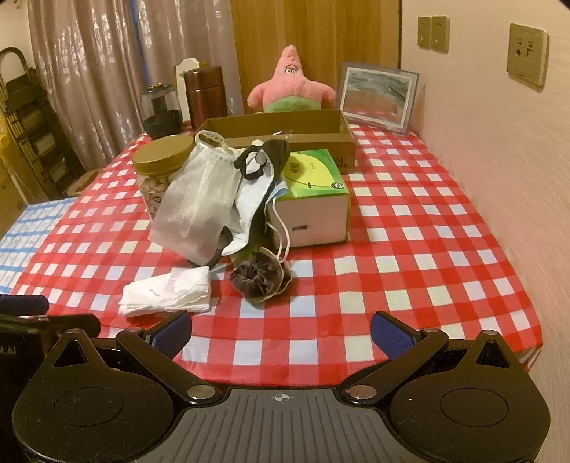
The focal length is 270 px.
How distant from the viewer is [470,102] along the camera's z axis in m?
0.381

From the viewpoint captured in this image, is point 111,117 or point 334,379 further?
point 111,117

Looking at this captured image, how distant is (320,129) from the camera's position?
649 millimetres

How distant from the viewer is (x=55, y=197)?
5.313 ft

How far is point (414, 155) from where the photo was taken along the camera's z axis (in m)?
0.550

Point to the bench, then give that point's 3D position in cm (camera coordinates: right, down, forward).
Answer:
[410,250], at (16.8, 2.4, 33.9)

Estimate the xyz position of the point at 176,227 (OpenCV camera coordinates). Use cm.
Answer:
(-13.5, -0.6, 32.3)

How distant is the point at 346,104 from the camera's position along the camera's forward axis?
27.35 inches

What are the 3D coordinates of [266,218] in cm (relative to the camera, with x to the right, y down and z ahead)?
(-2.2, -1.5, 31.6)

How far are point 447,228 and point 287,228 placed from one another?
0.813 ft

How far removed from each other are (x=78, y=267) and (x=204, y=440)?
0.450 metres

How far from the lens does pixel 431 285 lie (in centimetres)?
29.1

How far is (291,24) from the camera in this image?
64.1 cm

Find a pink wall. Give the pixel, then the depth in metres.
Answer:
[502, 140], 0.308 metres

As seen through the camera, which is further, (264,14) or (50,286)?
(264,14)

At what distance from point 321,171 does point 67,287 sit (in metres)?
0.418

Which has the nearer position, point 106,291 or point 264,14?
point 106,291

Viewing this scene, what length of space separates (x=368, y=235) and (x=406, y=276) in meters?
0.083

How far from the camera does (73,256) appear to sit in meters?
0.376
